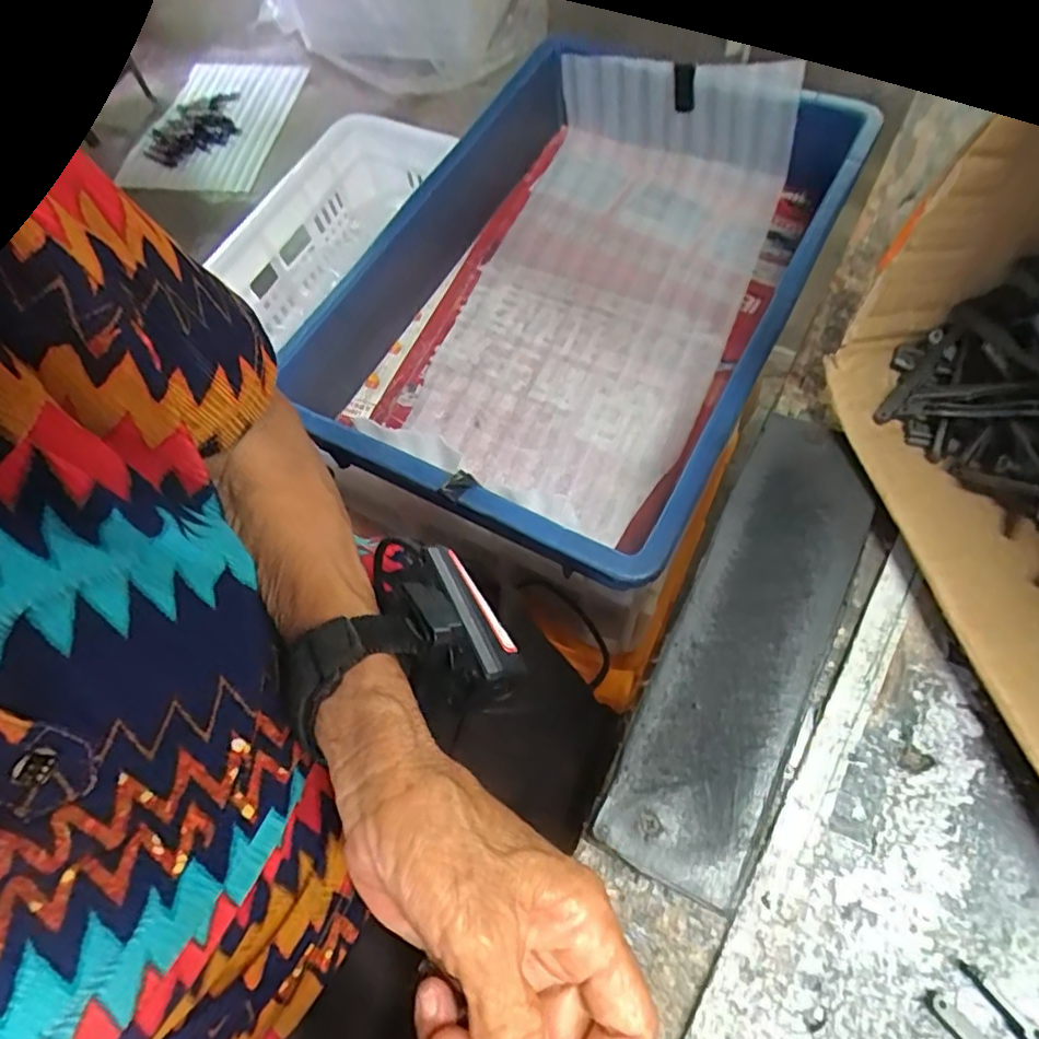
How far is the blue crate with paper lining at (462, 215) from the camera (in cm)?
46.7
